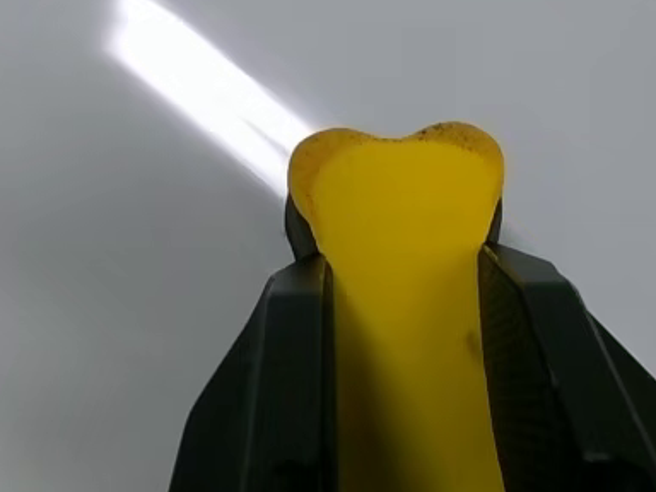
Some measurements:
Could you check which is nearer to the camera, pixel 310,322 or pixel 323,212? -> pixel 310,322
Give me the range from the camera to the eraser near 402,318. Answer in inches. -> 3.8
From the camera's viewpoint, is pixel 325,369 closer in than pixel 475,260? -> Yep
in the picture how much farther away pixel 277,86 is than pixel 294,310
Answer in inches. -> 3.0
